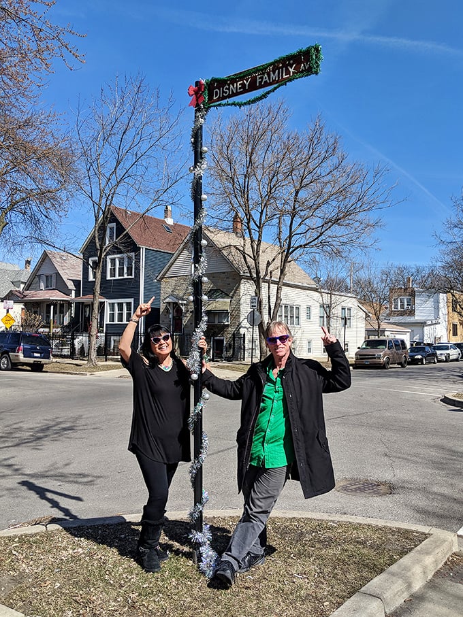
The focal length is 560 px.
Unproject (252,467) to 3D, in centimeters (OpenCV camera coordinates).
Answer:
(15, 114, 404)

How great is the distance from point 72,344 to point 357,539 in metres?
31.3

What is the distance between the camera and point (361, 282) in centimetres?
5719

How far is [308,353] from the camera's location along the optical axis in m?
41.2

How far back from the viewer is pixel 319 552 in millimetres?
4395

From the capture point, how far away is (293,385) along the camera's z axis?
13.3 feet

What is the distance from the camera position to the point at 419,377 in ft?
89.0

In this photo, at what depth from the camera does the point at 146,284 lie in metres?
40.1

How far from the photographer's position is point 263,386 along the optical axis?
4.10 meters

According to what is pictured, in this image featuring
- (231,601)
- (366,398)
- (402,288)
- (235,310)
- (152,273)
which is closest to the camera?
(231,601)

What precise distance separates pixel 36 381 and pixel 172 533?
691 inches

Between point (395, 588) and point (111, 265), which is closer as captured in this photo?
point (395, 588)

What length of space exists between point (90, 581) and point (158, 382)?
1437mm

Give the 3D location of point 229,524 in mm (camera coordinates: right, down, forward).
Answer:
(-15, 1948, 5055)

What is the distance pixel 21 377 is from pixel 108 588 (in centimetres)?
1997

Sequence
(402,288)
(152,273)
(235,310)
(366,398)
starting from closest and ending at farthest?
(366,398) < (235,310) < (152,273) < (402,288)

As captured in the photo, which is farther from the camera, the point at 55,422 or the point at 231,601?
the point at 55,422

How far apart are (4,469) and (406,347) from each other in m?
34.8

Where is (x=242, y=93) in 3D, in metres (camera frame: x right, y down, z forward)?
(0.09, -1.72, 4.48)

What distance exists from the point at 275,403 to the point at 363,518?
2109mm

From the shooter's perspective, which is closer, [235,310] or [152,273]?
[235,310]

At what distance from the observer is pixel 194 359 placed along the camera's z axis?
419 centimetres

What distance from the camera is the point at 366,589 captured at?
12.2ft
